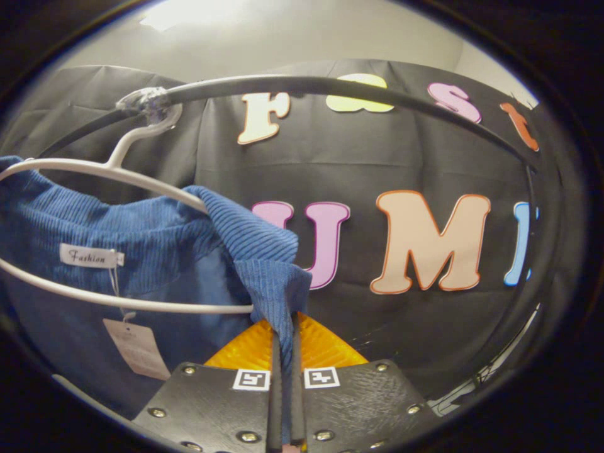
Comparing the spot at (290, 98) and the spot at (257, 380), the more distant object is the spot at (290, 98).
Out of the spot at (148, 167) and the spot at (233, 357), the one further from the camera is the spot at (148, 167).
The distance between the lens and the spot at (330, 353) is 8.1 cm.
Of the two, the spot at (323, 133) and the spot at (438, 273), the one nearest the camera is the spot at (438, 273).
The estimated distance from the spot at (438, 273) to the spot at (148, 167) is 106.5 cm.
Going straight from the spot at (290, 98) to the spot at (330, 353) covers 84.0 cm.
